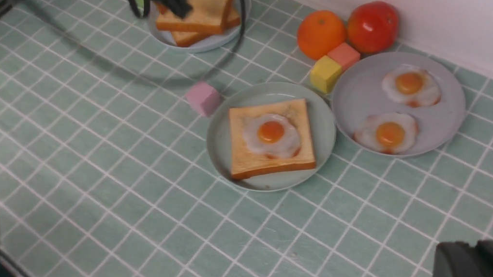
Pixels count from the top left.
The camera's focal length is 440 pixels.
To pick up the fried egg located at (386, 133), how wide is it across? Report lengths in centimeters. Just the number. Answer: 8.8
Work out how far the fried egg located at (386, 133) is from the camera's viewpoint. Report lengths in centimeters. Just the number. Answer: 62.2
